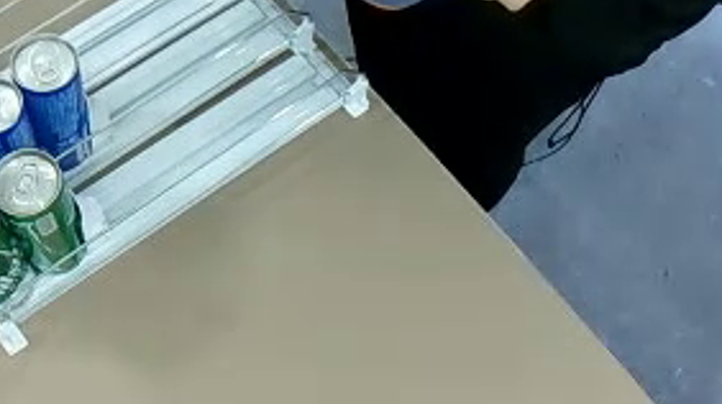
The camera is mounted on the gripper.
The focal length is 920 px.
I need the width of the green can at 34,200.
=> 2.0 inches
